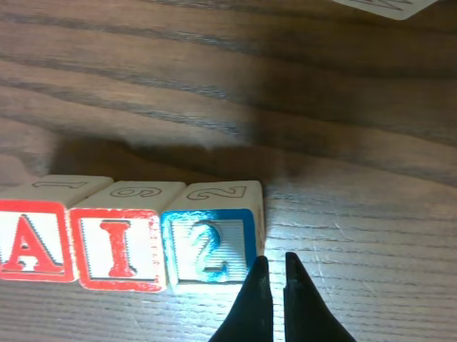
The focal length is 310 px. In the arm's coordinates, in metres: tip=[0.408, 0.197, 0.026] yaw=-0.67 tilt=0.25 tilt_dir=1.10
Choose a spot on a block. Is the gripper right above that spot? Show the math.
Block: pixel (22, 213)
Going straight down, the gripper lands at: (272, 238)
Offset right in the image ≈ -0.079 m
Offset up in the image ≈ 0.019 m
Image right, in the arm's axes = (cos(yaw), sin(yaw)) = (cos(-0.67), sin(-0.67)) = (0.784, -0.621)
Image up, in the arm's axes = (-sin(yaw), cos(yaw)) = (0.621, 0.784)
Move = offset right × image right + offset up × image up = -0.079 × (0.784, -0.621) + 0.019 × (0.621, 0.784) = (-0.050, 0.064) m
Target = tip + move = (0.408, 0.197) + (-0.050, 0.064) = (0.358, 0.261) m
Distance to move = √((-0.050)² + 0.064²) = 0.081 m
Lined up (within 0.02 m)? 0.081 ≥ 0.02, so no
